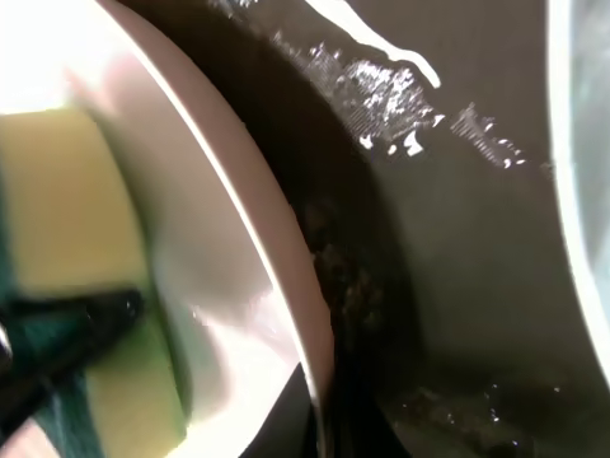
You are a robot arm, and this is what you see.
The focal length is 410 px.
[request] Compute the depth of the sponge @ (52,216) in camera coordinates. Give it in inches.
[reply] Depth: 3.9 inches.
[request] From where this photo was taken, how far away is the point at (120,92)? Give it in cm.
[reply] Looks like 10.6 centimeters.
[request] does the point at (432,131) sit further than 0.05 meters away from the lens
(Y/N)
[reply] Y
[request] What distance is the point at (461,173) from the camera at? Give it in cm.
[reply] About 6.6 centimeters from the camera.
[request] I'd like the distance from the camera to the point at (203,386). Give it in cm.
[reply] It's 12.7 centimeters away.
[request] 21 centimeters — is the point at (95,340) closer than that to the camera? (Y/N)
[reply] Y
